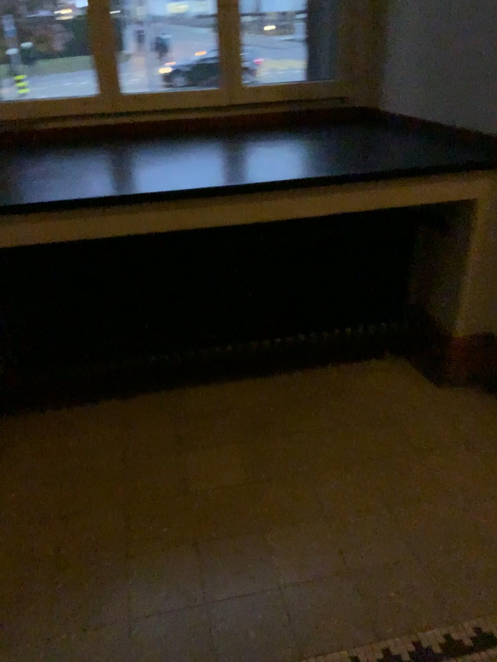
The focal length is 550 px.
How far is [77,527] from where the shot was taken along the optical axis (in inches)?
66.9

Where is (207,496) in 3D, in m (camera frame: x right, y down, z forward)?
(-0.13, 0.56, 1.79)

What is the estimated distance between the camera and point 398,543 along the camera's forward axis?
1606mm

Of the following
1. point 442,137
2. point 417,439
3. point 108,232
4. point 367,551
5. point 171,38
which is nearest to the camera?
point 367,551

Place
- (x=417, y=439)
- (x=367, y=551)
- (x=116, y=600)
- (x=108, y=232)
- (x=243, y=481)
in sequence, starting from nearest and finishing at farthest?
(x=116, y=600), (x=367, y=551), (x=108, y=232), (x=243, y=481), (x=417, y=439)

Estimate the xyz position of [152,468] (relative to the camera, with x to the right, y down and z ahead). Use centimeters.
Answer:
(-33, 50, 192)

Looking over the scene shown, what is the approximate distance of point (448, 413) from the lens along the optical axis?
2.12 metres

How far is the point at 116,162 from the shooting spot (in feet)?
7.64

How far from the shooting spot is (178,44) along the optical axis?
95.6 inches

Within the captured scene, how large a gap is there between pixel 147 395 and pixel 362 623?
48.4 inches

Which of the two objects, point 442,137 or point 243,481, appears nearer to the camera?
point 243,481

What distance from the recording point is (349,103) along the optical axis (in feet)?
8.66

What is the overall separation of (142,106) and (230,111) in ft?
1.32

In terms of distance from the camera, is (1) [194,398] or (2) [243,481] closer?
(2) [243,481]

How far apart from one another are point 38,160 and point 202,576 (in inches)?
72.8

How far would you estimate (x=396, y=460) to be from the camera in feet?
6.25

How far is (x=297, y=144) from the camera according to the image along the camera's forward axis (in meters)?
2.69

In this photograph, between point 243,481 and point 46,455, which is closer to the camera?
point 243,481

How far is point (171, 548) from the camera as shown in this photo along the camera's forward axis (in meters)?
1.62

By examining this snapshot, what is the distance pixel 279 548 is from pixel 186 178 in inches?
51.6

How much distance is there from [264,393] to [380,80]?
1.51 m

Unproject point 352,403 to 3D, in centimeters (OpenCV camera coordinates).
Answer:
(42, 32, 220)

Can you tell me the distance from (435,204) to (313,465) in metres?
1.04
